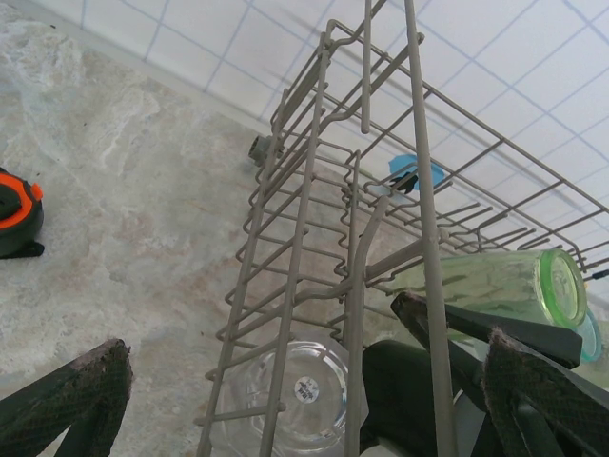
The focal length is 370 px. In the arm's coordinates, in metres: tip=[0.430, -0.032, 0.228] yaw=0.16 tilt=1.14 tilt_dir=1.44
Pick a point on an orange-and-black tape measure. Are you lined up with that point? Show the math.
Orange-and-black tape measure: at (22, 216)
Where the gripper would land, going straight down: (141, 428)
Offset right in the image: about -0.108 m
Offset up in the image: about 0.119 m
Image right, in the arm's axes = (cos(yaw), sin(yaw)) = (cos(0.16), sin(0.16)) = (0.987, 0.159)
Image up, in the arm's axes = (-sin(yaw), cos(yaw)) = (-0.159, 0.987)
Move = offset right * image right + offset up * image up = -0.108 * (0.987, 0.159) + 0.119 * (-0.159, 0.987) = (-0.126, 0.100) m
Goal = tip + move = (0.430, -0.032) + (-0.126, 0.100) = (0.304, 0.068) m
Distance to move = sqrt((-0.126)^2 + 0.100^2) = 0.161 m
Lined up (within 0.02 m)? 0.161 >= 0.02, so no
